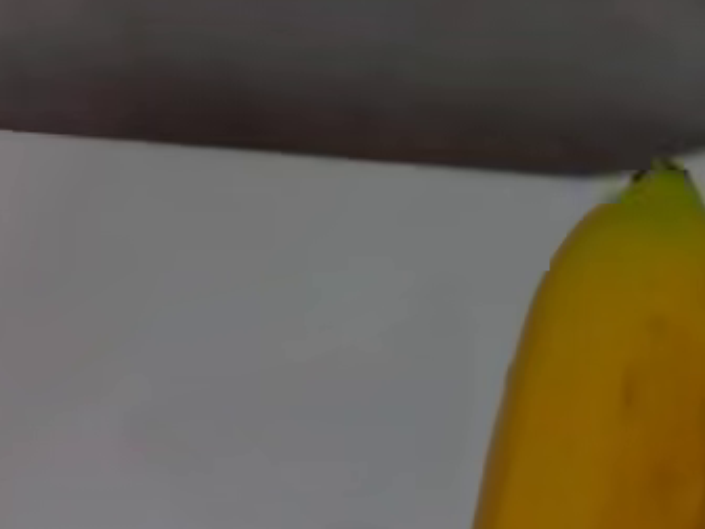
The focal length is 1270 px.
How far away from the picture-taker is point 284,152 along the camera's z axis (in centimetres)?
59.6

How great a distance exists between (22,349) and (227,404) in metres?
0.09

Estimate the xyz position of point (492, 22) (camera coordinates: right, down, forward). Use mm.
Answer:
(56, -97, 510)

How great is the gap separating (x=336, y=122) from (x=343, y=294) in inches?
4.90

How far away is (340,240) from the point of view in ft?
1.63

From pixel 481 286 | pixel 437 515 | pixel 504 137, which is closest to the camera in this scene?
pixel 437 515

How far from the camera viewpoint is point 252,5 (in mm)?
540

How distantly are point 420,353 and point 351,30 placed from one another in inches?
6.18

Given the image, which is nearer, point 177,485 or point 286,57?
point 177,485

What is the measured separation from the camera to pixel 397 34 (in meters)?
0.53

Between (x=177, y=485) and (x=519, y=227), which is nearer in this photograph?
(x=177, y=485)

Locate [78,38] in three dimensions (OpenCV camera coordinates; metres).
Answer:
(-0.127, -0.105, 0.583)

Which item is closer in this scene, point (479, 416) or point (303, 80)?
point (479, 416)

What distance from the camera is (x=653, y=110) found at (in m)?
0.52

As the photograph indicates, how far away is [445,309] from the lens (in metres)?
0.46

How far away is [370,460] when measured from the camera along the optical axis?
418 millimetres

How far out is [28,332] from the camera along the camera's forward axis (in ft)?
1.58

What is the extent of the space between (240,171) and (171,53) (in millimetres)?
77

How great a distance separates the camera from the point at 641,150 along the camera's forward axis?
53.4cm

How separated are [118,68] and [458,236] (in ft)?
0.65

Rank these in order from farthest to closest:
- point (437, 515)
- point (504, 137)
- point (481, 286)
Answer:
point (504, 137) → point (481, 286) → point (437, 515)

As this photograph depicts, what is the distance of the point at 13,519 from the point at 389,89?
0.24m

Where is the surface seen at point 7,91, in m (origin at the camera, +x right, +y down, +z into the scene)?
(-0.171, -0.086, 0.621)
